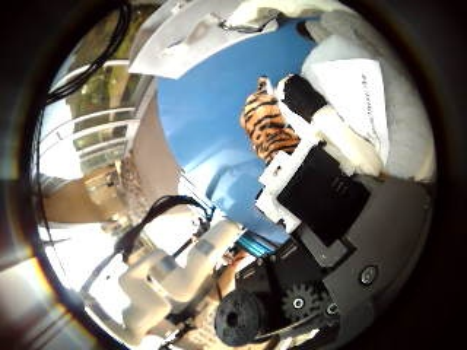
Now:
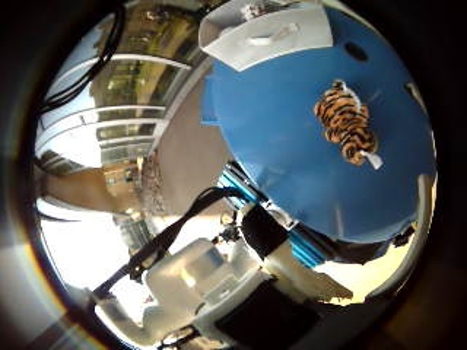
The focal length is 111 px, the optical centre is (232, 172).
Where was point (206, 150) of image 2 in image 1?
hidden
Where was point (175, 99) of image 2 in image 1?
[143, 99]
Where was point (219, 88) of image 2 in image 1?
[162, 97]
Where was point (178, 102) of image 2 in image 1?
[146, 101]
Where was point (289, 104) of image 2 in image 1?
[218, 113]
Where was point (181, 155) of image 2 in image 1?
[155, 154]
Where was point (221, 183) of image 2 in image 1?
[180, 189]
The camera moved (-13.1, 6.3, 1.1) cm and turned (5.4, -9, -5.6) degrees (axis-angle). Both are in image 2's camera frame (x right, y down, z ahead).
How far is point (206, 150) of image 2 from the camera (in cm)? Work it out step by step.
Same point in image 1: hidden, so can't triangulate
Estimated depth ≈ 166.5 cm
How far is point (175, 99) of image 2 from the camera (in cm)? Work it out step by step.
Same point in image 1: (143, 99)
Lens distortion: too large to triangulate
Estimated depth ≈ 174.5 cm
